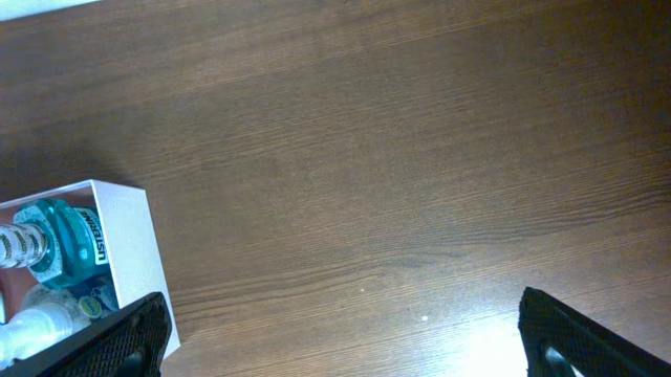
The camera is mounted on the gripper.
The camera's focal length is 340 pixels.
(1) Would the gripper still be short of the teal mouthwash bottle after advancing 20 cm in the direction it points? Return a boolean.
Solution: False
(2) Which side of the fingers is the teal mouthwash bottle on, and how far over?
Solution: Left: 23.1 cm.
